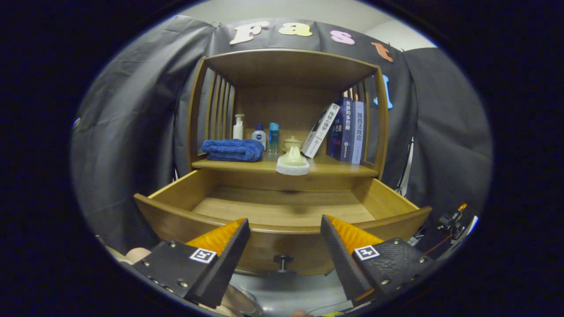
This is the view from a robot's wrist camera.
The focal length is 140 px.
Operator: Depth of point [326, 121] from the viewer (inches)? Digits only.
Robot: 18.9
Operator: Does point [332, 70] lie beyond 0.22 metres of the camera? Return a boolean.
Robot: true
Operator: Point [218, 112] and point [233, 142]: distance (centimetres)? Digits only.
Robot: 20.1
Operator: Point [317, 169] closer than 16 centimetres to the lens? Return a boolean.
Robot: false
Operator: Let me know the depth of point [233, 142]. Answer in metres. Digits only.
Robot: 0.388
